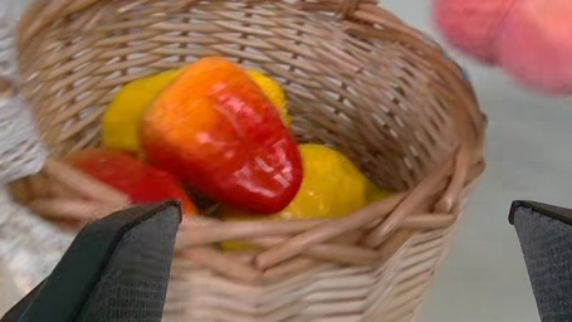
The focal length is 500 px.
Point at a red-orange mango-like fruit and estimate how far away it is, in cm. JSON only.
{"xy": [224, 138], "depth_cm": 19.5}
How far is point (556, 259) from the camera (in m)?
0.088
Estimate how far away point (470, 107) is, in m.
0.201
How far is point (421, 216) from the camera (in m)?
0.150
